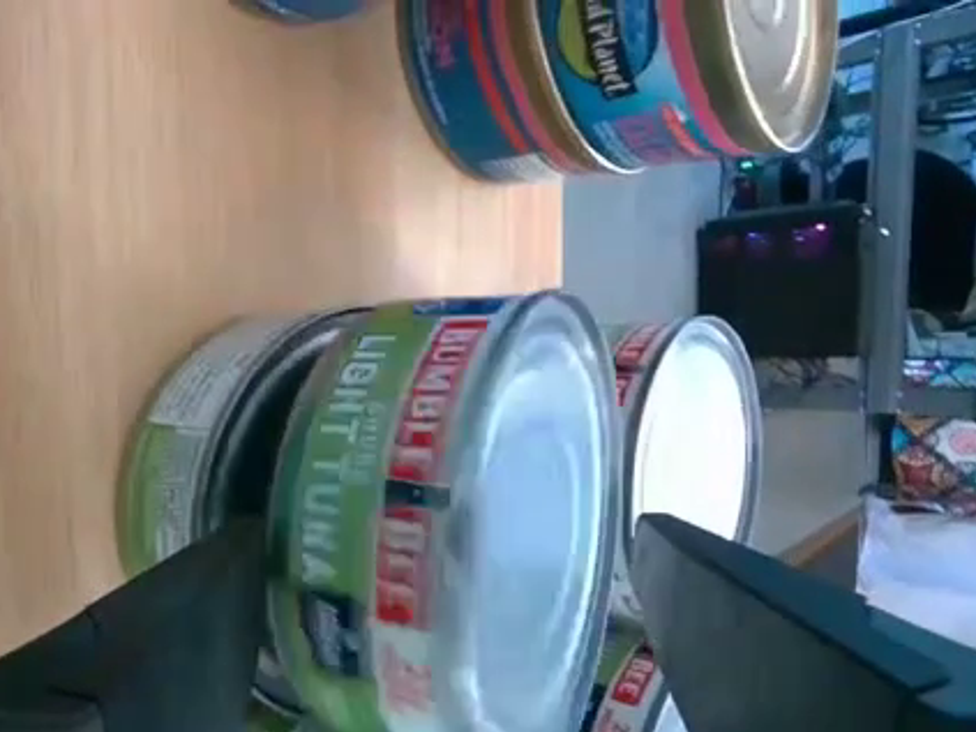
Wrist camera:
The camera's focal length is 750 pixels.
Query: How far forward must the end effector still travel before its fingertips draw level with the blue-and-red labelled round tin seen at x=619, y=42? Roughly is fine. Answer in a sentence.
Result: For the fingertips to be even with the blue-and-red labelled round tin seen at x=619, y=42, the arm must advance 0.09 m.
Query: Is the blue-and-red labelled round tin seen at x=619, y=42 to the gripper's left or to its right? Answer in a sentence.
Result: To line up with the blue-and-red labelled round tin seen at x=619, y=42, the gripper must shift right.
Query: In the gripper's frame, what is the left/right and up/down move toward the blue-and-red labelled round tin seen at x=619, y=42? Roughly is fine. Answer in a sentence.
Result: In the end effector's frame, pointing the fingers straight at the blue-and-red labelled round tin seen at x=619, y=42 calls for a shift of 0.04 m right and 0.08 m up.
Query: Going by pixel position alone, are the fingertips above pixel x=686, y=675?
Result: Yes.
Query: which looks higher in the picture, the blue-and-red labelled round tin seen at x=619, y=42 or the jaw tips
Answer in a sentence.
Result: In the picture, the blue-and-red labelled round tin seen at x=619, y=42 appears higher than the jaw tips.
